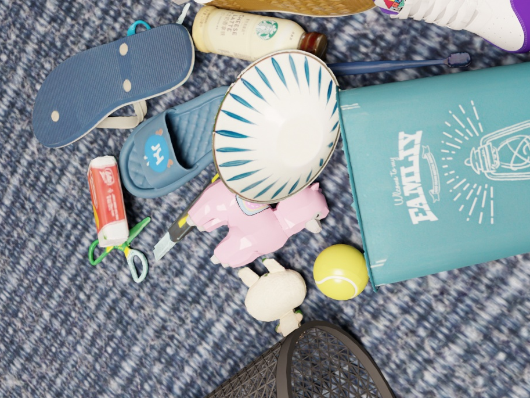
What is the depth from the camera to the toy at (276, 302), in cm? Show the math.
Opposite edges: (276, 260), (276, 331)
Physical size across the line of sight ≈ 8.8 cm
Size in pixels = 331 - 260 = 71 px
Focal length ≈ 530 px
Distance from the camera = focal length · physical size / size in pixels = 530 · 8.8 / 71 = 65.7 cm
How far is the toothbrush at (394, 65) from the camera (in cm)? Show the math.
Opposite edges: (330, 69), (471, 59)
Physical size across the line of sight ≈ 16.2 cm
Size in pixels = √((471 - 330)² + (69 - 59)²) = 141 px
Distance from the camera = focal length · physical size / size in pixels = 530 · 16.2 / 141 = 60.9 cm
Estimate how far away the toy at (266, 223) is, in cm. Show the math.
Opposite edges: (210, 259), (328, 206)
Physical size across the line of sight ≈ 15.8 cm
Size in pixels = √((328 - 210)² + (259 - 206)²) = 129 px
Distance from the camera = focal length · physical size / size in pixels = 530 · 15.8 / 129 = 64.9 cm
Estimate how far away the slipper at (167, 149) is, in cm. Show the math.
Opposite edges: (227, 87), (127, 189)
Physical size across the line of sight ≈ 18.9 cm
Size in pixels = √((227 - 127)² + (189 - 87)²) = 143 px
Distance from the camera = focal length · physical size / size in pixels = 530 · 18.9 / 143 = 70.0 cm
